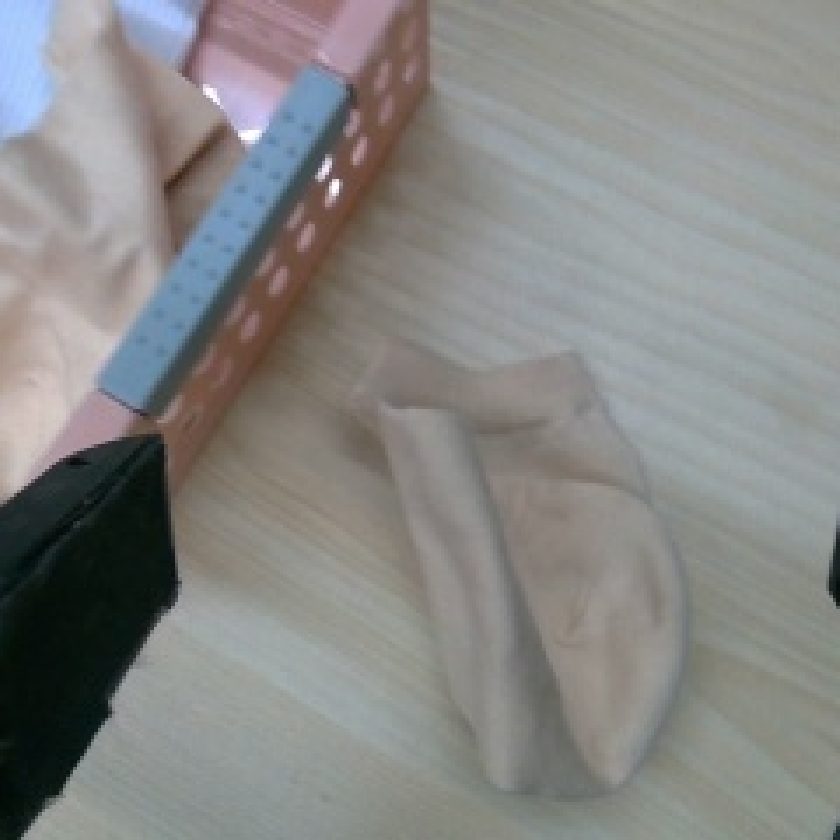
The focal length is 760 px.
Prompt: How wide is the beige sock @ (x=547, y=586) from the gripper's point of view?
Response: About 6.9 cm.

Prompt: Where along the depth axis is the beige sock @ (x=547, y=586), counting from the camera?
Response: 21.5 cm from the camera.

